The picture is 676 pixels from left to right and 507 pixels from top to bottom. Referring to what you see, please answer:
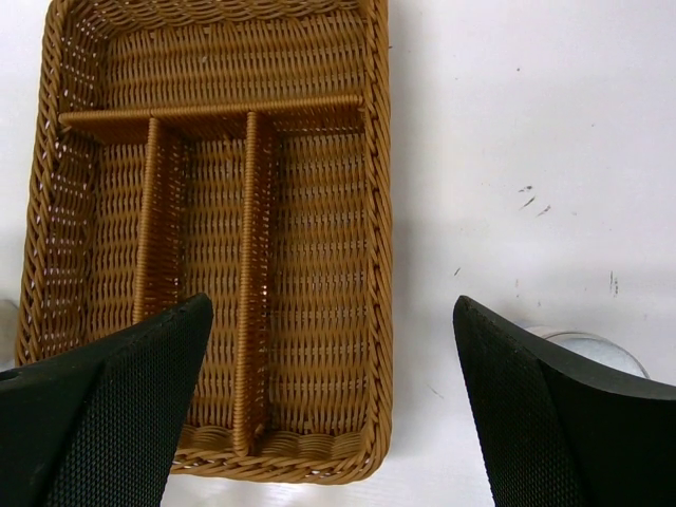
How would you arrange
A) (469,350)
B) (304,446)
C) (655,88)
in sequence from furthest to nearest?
(655,88) > (304,446) > (469,350)

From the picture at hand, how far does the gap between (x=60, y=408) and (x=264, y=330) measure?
0.849ft

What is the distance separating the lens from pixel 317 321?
340 mm

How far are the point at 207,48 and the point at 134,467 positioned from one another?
0.382m

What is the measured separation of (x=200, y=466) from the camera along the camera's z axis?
0.288 metres

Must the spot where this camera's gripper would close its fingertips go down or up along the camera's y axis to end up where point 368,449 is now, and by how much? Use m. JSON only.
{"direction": "down", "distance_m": 0.111}

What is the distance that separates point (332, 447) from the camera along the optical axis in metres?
0.304

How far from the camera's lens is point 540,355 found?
0.089m

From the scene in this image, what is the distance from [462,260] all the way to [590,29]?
0.220 m

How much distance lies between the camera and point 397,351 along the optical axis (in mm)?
335

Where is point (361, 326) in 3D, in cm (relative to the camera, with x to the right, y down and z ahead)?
(1.1, 6.1, 33.3)

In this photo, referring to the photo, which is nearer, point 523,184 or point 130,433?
point 130,433

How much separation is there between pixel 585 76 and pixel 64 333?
0.487 meters

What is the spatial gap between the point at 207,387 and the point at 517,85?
0.363 metres

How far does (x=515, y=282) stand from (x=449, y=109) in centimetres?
15.4

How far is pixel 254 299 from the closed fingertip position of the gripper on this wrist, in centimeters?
17.4

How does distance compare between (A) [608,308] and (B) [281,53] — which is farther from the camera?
(B) [281,53]

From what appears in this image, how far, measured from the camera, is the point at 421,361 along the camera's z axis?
33.1cm

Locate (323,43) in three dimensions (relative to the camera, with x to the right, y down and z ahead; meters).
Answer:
(-0.021, -0.183, 0.365)

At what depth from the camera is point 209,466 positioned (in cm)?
28.7

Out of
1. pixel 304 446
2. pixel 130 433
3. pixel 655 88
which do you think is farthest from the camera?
pixel 655 88

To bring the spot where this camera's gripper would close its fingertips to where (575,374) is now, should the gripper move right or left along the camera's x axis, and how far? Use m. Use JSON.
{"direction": "right", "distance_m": 0.049}

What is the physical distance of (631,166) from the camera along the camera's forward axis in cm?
32.2

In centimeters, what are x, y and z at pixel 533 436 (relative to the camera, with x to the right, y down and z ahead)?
(3.8, 3.7, 8.3)

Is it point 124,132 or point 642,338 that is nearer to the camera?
point 642,338

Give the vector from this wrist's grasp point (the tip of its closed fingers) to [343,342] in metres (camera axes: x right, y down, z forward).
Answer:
(0.003, 0.055, 0.184)

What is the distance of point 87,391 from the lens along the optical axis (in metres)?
0.079
